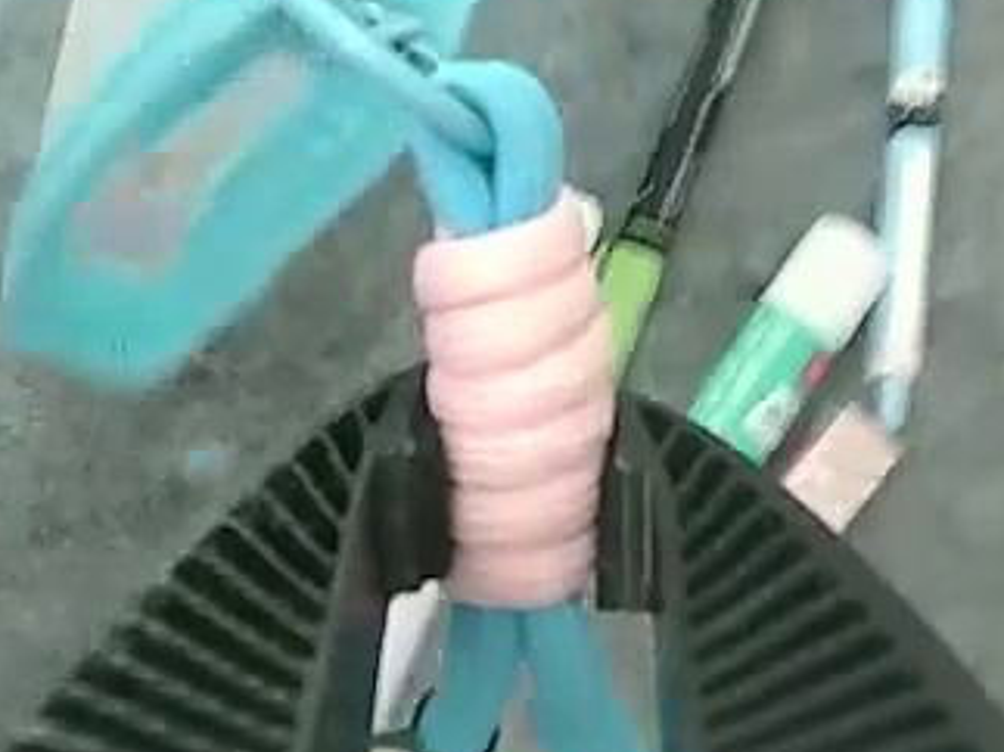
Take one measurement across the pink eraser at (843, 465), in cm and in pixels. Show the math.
Physical span ≈ 1.7 cm
Opposite edges: (815, 437), (872, 494)
Span in the image = √((872 − 815)² + (494 − 437)²) = 81 px
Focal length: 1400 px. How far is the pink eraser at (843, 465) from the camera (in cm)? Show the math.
Depth = focal length × physical span ÷ span in the image = 1400 × 1.7 ÷ 81 = 29.4 cm
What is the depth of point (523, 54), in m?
0.304
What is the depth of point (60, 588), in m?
0.275
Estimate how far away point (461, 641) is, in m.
0.132
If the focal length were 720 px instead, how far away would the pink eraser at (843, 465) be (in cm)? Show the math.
Depth = focal length × physical span ÷ span in the image = 720 × 1.7 ÷ 81 = 15.1 cm
